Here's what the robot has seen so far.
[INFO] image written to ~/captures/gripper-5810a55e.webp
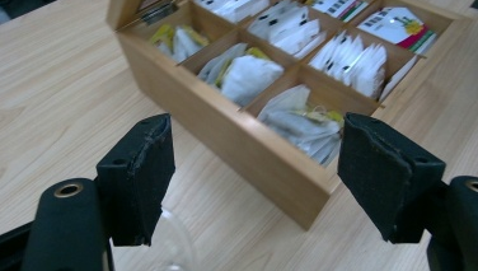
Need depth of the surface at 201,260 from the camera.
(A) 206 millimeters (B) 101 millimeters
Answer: (A) 206 millimeters
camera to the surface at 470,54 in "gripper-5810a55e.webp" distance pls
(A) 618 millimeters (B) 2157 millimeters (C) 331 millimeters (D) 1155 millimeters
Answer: (C) 331 millimeters
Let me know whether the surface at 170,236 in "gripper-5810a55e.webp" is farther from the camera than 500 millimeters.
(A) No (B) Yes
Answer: (A) No
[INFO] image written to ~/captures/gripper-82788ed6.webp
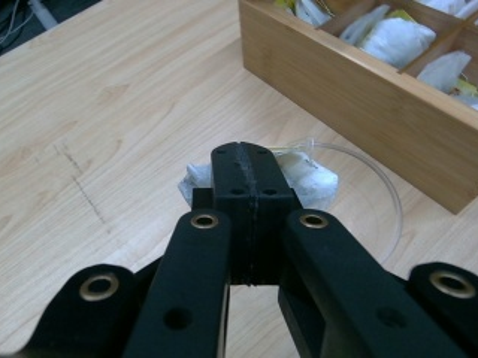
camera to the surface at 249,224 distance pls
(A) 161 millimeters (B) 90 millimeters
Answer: (B) 90 millimeters
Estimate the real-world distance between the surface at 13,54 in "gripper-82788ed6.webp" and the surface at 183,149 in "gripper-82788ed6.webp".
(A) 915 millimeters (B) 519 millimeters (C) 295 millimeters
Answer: (C) 295 millimeters
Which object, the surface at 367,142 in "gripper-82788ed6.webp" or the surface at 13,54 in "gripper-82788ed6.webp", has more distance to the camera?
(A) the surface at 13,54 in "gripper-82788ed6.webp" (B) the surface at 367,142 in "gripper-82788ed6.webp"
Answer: (A) the surface at 13,54 in "gripper-82788ed6.webp"
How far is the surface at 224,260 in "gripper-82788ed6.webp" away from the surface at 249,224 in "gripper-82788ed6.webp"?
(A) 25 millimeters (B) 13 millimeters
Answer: (A) 25 millimeters
